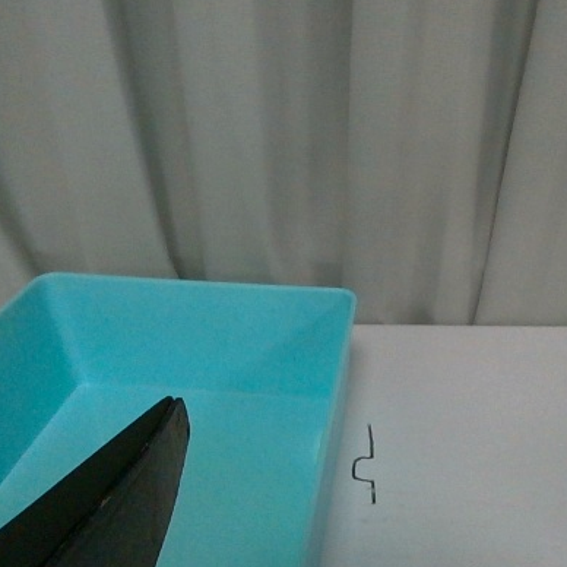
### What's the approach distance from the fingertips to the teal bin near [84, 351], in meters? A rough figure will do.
0.30 m

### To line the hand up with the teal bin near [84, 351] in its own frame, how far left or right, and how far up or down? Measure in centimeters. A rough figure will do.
left 23 cm, down 21 cm

